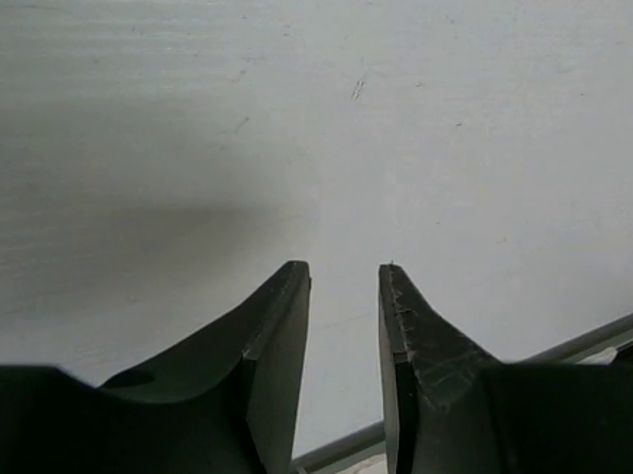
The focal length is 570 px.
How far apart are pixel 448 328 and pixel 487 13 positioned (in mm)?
136

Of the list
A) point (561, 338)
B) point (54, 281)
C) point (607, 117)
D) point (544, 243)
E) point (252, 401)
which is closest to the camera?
point (252, 401)

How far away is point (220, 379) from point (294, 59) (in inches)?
4.51

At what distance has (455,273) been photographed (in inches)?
10.93

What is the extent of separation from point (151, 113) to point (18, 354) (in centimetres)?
8.7

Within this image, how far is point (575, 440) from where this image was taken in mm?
31

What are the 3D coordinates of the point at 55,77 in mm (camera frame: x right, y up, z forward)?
(-62, 38, 138)

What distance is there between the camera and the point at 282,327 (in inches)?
4.38

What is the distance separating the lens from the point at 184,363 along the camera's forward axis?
0.280 ft

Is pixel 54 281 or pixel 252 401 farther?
pixel 54 281

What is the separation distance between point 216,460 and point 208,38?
11.4 centimetres

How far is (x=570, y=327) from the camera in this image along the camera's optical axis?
0.396 meters

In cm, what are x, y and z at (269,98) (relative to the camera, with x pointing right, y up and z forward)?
(-1.4, 4.1, 16.9)

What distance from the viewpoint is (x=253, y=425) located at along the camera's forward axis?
8.7 centimetres

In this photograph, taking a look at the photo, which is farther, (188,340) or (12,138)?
(12,138)

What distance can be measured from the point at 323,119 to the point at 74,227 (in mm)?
81

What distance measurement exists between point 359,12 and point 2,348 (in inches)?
5.75

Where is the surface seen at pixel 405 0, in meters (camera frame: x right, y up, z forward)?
(0.028, 0.073, 0.171)

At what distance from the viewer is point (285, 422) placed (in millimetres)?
120

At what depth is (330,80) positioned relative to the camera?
17.5cm

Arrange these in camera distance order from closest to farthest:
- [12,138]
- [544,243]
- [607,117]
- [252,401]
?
[252,401], [12,138], [607,117], [544,243]

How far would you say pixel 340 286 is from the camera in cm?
23.9

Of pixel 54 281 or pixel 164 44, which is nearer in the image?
pixel 164 44
